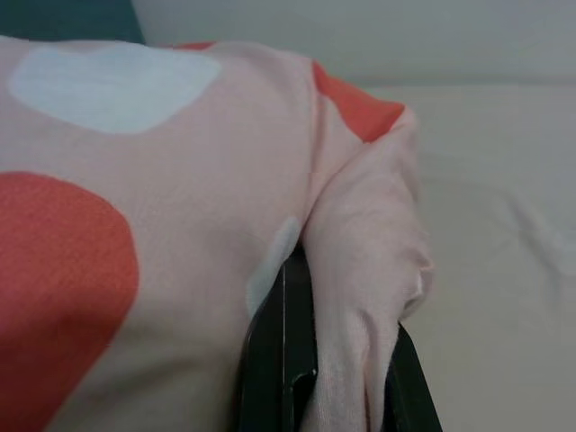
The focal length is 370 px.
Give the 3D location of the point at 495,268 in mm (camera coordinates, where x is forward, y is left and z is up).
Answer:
(451, -262, -74)

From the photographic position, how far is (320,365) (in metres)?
0.063

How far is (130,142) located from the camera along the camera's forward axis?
7.7 centimetres

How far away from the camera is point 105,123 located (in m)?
0.079

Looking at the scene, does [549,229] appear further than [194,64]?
Yes

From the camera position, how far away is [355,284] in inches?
2.73

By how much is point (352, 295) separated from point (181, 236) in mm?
35

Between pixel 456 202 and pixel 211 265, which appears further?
pixel 456 202

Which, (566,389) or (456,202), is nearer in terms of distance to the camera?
(566,389)

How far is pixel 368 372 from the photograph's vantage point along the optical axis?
0.199ft

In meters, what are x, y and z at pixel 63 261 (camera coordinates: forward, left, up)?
(0.061, 0.038, -0.009)

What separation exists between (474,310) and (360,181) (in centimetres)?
38.7

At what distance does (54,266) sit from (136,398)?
27mm

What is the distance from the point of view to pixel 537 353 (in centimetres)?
37.5

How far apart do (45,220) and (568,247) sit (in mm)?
584

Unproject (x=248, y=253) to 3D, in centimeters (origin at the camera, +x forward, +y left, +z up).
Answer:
(8.0, 0.8, -0.9)

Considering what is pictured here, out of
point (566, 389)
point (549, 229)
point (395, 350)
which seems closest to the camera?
point (395, 350)

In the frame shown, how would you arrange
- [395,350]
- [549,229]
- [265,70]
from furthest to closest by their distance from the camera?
[549,229], [265,70], [395,350]

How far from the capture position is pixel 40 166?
0.222 feet

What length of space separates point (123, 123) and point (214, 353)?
53mm

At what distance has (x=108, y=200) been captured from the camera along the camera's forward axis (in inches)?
2.66

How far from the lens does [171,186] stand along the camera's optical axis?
0.074 meters

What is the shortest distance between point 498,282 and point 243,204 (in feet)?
1.488
